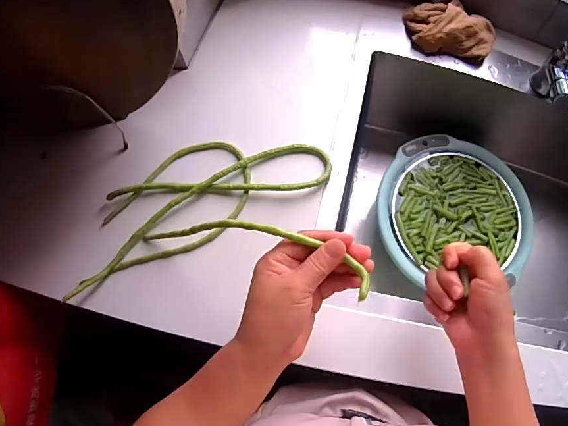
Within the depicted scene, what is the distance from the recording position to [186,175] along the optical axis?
48.7 centimetres

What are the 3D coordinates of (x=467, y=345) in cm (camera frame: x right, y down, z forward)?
(16.2, 11.4, 31.8)

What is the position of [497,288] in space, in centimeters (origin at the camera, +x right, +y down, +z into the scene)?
(18.1, 6.0, 30.5)

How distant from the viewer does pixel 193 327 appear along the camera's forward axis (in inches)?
18.46

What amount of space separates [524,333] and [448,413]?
140 mm

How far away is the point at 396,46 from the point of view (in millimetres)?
565

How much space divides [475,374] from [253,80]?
1.493ft

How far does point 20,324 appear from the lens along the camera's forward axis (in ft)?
1.58

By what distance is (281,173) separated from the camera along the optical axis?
0.48 m

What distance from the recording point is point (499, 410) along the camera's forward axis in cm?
28.4

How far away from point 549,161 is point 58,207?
0.92 meters

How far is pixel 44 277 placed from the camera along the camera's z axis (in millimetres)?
474

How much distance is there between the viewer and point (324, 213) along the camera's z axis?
47.0 centimetres

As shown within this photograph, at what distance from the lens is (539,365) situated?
1.264 feet

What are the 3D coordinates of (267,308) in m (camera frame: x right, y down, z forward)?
(-0.013, 0.073, 0.305)
